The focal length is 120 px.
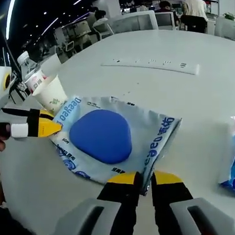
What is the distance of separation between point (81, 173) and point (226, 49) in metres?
0.644

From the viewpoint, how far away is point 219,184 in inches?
3.31

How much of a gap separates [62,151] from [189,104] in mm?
232

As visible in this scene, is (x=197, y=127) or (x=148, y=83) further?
(x=148, y=83)

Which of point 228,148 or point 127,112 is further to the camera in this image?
point 127,112

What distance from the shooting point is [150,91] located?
0.221 m

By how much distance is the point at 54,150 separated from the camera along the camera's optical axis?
209 millimetres

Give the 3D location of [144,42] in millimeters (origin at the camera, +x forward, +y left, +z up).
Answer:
(471, -107, 357)

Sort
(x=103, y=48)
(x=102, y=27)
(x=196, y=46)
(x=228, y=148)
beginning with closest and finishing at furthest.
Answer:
1. (x=228, y=148)
2. (x=196, y=46)
3. (x=103, y=48)
4. (x=102, y=27)

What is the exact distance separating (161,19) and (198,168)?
7.150 feet

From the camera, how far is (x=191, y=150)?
0.128 m

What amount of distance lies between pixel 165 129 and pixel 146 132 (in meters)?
0.026

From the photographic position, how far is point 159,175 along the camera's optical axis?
0.092 metres

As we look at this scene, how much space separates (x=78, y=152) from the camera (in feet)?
0.572

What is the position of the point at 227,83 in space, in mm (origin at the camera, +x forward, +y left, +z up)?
(171, -240, 82)

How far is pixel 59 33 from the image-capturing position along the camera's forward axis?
386.9cm

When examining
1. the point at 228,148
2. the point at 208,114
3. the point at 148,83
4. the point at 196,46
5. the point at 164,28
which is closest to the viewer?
the point at 228,148

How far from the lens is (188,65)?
0.248m

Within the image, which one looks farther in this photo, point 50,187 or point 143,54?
point 143,54

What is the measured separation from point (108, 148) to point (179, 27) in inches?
87.93

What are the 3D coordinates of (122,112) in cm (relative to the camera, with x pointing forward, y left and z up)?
(18.9, -0.8, 0.8)

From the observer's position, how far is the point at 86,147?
0.562ft

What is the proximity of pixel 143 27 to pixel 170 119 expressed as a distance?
96.7 centimetres
